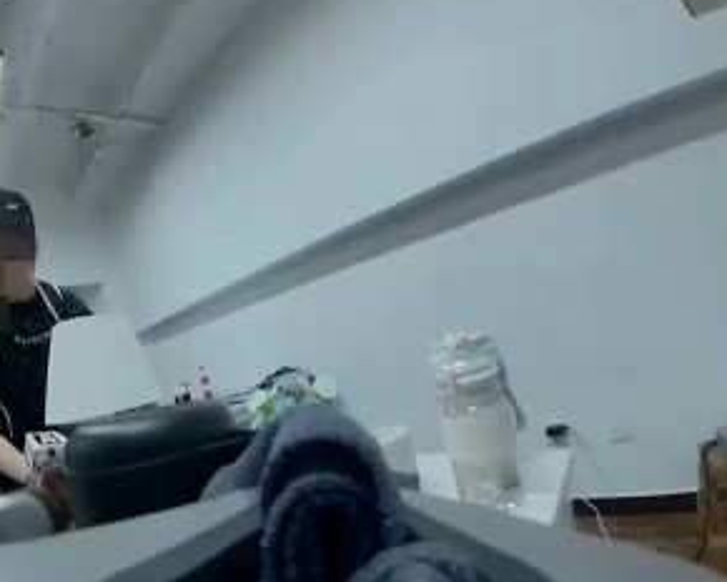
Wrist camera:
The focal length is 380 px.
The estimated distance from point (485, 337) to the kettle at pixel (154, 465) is 0.43 m.
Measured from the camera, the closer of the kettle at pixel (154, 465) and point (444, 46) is the kettle at pixel (154, 465).
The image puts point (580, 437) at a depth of 1.38 m.
